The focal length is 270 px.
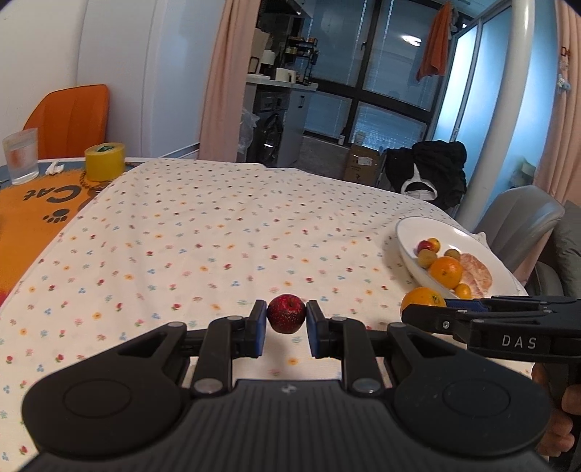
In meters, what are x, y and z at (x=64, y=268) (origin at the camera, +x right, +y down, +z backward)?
(-0.228, 0.026, -0.204)

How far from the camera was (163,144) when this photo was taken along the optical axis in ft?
2.946

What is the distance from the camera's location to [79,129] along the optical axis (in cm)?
70.8

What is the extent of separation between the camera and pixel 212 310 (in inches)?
8.55

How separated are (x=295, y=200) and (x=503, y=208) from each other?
1.135 metres

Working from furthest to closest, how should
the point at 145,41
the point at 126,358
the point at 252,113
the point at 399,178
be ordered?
1. the point at 252,113
2. the point at 399,178
3. the point at 145,41
4. the point at 126,358

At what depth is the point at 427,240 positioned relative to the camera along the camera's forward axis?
0.361m

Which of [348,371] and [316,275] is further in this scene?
[316,275]

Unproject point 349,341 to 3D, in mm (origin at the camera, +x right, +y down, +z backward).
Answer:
(20, 33, -84)

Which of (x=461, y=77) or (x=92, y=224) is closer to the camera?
(x=92, y=224)

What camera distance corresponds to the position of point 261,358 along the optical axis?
0.624 feet

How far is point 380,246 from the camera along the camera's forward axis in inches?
14.06

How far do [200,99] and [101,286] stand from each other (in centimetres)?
105.3

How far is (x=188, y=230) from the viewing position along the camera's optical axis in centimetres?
30.4

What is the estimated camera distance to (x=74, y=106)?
2.271ft

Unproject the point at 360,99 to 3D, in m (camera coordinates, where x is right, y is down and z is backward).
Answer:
(0.736, -1.462, -2.403)

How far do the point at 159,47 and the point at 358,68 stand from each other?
7.479 ft

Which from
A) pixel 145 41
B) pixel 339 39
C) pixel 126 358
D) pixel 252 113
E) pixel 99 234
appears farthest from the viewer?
pixel 339 39

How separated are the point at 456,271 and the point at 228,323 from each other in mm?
285

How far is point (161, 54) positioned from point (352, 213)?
82.4 centimetres

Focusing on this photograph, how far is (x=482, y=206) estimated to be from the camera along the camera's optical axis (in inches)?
42.77

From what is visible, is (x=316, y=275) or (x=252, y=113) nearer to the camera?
(x=316, y=275)

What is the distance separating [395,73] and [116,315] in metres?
2.900
